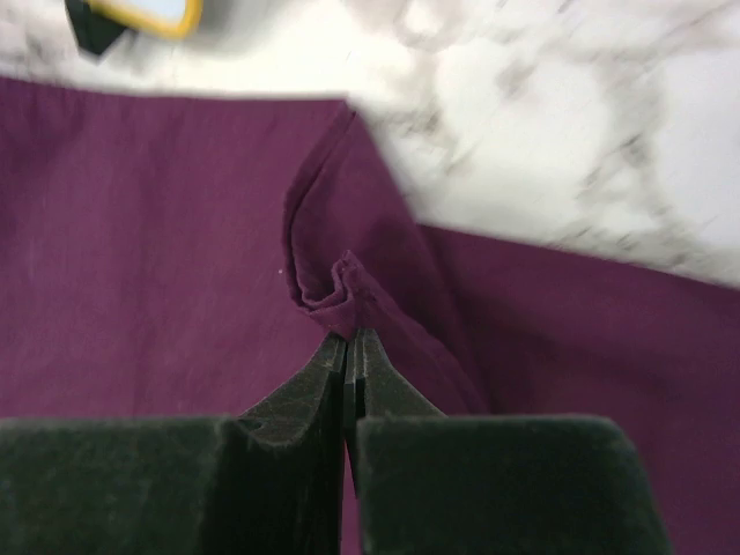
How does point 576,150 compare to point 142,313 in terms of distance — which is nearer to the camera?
point 576,150

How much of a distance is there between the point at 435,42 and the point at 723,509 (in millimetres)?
234

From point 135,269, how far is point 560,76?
23.9cm

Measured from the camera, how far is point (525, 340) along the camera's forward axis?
201 mm

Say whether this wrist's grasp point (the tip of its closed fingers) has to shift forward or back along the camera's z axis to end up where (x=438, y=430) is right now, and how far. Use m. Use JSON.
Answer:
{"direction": "back", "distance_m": 0.115}

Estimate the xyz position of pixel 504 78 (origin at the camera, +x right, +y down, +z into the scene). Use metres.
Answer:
(0.059, -0.090, 0.201)

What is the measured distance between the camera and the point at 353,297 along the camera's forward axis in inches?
6.26

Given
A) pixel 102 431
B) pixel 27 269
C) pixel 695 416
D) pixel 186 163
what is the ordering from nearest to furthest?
pixel 102 431 → pixel 695 416 → pixel 186 163 → pixel 27 269

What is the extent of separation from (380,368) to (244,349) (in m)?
0.152

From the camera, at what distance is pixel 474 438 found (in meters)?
0.033

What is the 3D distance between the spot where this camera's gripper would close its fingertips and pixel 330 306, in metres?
0.014

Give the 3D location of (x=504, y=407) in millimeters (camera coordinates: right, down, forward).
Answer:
(60, 58, 204)

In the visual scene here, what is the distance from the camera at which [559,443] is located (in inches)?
1.31

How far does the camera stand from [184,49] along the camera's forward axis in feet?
0.800

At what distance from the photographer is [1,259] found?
0.275 meters

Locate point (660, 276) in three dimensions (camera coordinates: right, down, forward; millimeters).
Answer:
(121, -1, 189)

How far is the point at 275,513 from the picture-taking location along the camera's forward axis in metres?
0.044

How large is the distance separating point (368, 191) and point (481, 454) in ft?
0.598

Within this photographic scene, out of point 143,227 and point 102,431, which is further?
point 143,227

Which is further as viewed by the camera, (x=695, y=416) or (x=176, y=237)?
(x=176, y=237)

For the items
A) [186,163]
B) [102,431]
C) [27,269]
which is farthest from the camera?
[27,269]

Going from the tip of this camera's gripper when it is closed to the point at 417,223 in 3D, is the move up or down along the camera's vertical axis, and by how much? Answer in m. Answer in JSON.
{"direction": "up", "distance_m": 0.044}

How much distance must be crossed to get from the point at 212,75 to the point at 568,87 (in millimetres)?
178

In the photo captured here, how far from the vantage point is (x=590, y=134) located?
19.4 centimetres

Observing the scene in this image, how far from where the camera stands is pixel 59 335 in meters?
0.268

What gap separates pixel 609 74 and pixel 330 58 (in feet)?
0.417

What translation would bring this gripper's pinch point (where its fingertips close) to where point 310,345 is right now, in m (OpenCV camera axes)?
(-0.024, 0.015, 0.079)
